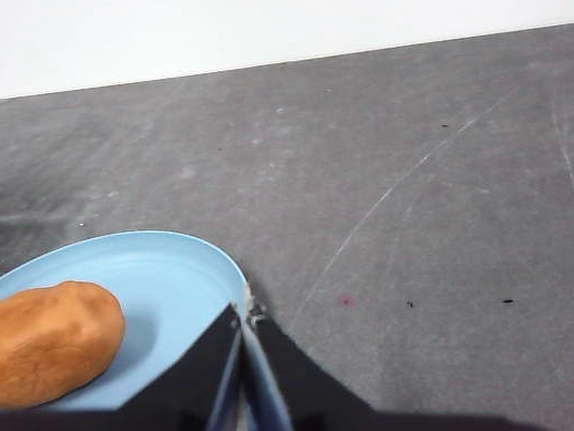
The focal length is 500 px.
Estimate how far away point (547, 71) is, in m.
0.544
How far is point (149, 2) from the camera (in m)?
0.740
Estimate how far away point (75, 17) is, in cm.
77.1
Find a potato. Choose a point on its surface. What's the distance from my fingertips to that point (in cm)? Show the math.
Where the fingertips would meet: pixel (243, 314), depth ≈ 13.4 cm
Potato: pixel (37, 344), depth ≈ 24.9 cm
Ahead = object depth - fingertip depth = 24.9 - 13.4 = 11.5 cm
Right of the fingertips ≈ -10.2 cm
Down from the fingertips ≈ 3.7 cm
Total distance = √(ahead² + right² + down²) = √(11.5² + (-10.2)² + 3.7²) = 15.8 cm
